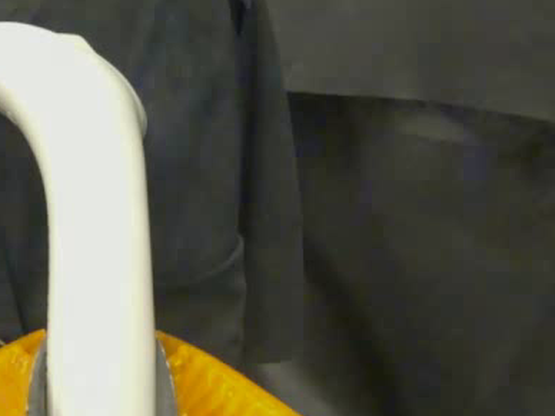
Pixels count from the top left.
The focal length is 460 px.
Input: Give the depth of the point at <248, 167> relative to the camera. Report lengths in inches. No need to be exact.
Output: ~12 inches
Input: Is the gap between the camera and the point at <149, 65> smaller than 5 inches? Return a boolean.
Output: False
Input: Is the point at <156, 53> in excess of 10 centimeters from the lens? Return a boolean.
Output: True
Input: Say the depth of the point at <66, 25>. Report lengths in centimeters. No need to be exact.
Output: ~20 centimeters
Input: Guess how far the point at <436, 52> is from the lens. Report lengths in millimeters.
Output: ~465 millimeters
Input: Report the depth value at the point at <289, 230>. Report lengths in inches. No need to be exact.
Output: ~14 inches
